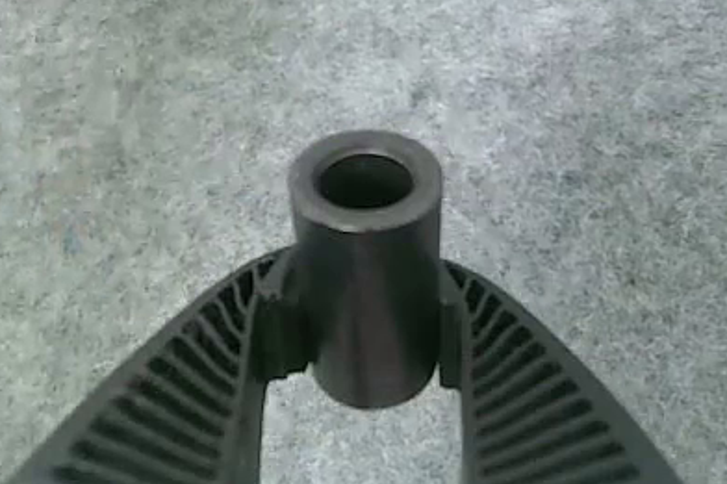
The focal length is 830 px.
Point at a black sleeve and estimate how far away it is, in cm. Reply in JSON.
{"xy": [368, 260], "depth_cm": 9.9}
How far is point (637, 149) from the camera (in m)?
0.24
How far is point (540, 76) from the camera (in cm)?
25.2
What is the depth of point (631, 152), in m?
0.24
